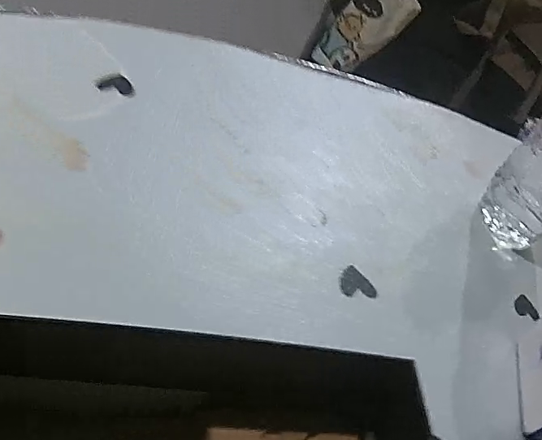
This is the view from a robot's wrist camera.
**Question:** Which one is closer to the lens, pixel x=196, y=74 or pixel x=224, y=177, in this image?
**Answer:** Pixel x=224, y=177.

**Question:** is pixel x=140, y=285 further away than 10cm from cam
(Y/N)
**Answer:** Y.

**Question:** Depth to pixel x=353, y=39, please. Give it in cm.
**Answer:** 110.1cm.

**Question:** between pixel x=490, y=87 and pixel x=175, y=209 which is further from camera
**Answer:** Pixel x=490, y=87.

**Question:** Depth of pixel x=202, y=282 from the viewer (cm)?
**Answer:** 33.8cm.

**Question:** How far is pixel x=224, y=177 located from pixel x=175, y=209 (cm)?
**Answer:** 5.0cm.

